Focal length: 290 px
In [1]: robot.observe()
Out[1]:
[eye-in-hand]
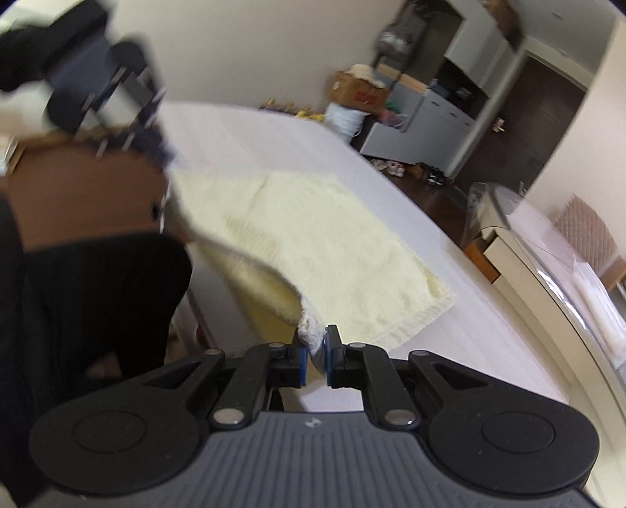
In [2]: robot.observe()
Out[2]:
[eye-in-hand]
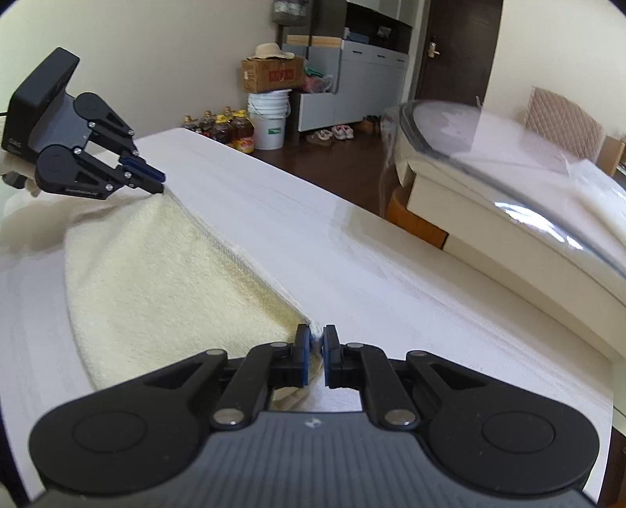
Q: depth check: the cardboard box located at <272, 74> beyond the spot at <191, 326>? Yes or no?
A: Yes.
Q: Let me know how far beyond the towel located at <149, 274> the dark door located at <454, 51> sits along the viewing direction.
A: About 1999 mm.
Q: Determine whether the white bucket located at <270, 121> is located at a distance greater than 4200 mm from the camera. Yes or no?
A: No.
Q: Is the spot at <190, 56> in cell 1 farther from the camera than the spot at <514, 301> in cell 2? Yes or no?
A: Yes.
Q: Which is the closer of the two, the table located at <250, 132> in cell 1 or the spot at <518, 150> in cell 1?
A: The table located at <250, 132> in cell 1.
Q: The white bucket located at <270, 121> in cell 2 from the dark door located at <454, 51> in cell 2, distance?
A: About 2241 mm.
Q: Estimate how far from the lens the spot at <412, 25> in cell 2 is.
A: About 2186 mm.
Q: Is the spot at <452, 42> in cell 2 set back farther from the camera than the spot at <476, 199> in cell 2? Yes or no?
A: Yes.
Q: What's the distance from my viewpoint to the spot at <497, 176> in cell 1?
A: About 2784 mm.
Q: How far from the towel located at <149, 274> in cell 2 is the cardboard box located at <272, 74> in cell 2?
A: About 1962 mm.
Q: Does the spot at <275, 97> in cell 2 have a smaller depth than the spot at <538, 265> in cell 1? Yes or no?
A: No.
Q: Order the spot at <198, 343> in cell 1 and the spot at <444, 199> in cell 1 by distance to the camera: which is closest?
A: The spot at <198, 343> in cell 1.
